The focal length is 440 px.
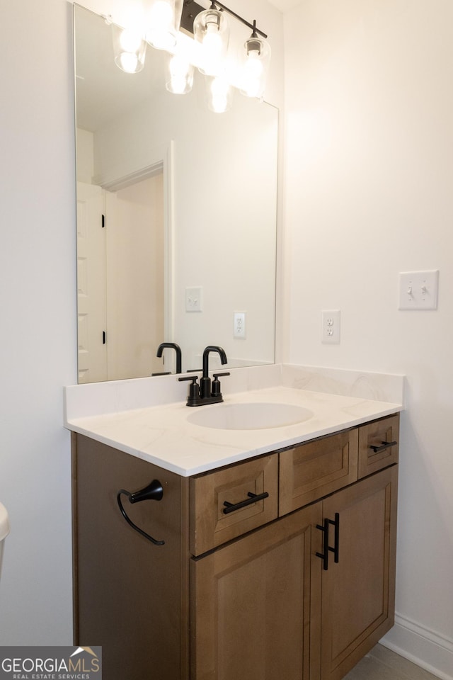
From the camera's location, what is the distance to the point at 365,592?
1336mm

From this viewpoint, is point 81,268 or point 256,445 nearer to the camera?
point 256,445

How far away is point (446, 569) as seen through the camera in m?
1.39

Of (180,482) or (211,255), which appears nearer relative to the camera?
(180,482)

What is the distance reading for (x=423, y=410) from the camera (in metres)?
1.42

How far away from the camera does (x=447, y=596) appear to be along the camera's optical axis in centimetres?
138

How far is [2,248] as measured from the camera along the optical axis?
1.09 metres

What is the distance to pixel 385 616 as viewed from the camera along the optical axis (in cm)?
142

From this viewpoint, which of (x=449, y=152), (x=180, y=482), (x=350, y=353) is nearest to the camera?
(x=180, y=482)

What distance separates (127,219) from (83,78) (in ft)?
1.26

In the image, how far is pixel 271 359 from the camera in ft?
5.94

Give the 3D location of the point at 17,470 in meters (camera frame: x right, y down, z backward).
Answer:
(-0.54, 0.34, -1.14)

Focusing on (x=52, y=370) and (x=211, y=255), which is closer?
(x=52, y=370)

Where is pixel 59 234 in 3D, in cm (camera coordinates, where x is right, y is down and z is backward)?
(-45, -28, -119)

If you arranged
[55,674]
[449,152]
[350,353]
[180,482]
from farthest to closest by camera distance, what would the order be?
[350,353], [449,152], [55,674], [180,482]

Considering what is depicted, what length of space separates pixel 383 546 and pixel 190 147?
147cm

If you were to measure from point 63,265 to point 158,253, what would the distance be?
13.3 inches

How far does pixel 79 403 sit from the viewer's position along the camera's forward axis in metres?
1.21

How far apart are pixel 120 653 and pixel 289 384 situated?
1063 millimetres

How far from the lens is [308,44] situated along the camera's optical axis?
67.1 inches

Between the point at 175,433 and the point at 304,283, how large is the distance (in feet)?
3.03

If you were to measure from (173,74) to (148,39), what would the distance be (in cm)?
13

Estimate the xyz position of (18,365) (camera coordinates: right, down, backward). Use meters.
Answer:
(-0.53, 0.06, -1.13)
